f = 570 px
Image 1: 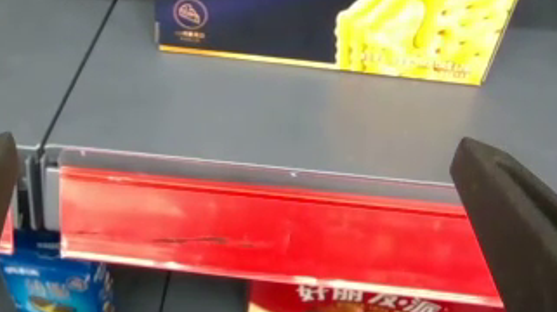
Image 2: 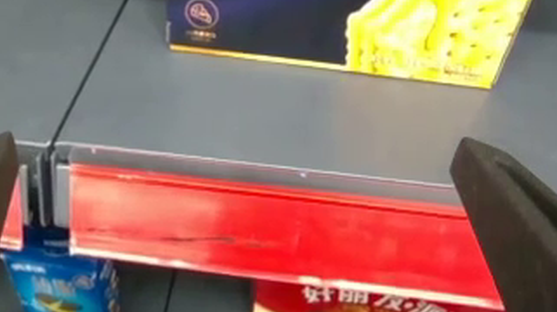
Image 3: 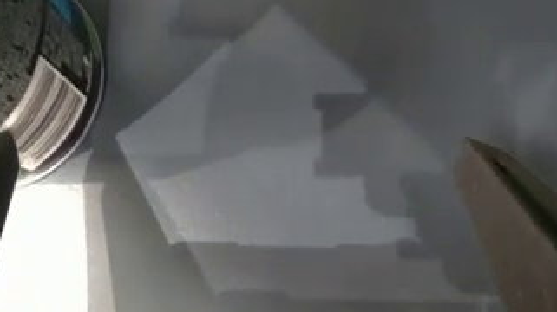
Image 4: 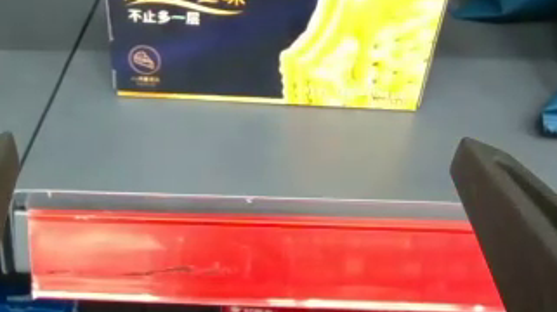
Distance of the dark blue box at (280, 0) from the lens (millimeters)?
About 280 millimetres from the camera.
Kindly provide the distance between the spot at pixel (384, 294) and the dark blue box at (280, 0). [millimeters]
~147 millimetres
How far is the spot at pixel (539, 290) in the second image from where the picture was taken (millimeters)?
I'd estimate 97 millimetres.
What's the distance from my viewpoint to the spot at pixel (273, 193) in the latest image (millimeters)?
About 253 millimetres.
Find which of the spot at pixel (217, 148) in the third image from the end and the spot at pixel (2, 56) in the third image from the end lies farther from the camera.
The spot at pixel (2, 56) in the third image from the end is the farther one.
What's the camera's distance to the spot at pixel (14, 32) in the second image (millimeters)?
It's roughly 301 millimetres from the lens.
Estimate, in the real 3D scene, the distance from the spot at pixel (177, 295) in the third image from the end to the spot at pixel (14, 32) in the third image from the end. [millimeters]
Close to 420 millimetres.
